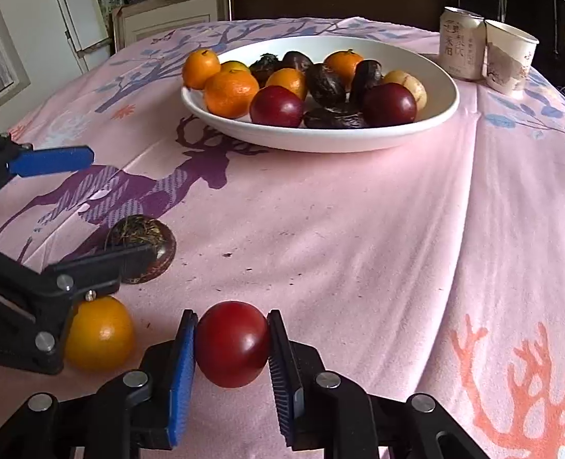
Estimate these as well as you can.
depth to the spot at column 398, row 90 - 20.4 cm
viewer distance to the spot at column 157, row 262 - 15.7 cm
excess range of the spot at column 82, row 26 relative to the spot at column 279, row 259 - 90.0 cm
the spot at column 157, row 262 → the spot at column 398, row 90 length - 19.7 cm
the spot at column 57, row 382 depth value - 11.7 cm
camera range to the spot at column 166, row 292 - 15.9 cm
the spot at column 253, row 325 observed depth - 10.4 cm
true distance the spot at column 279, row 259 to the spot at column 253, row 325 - 6.9 cm
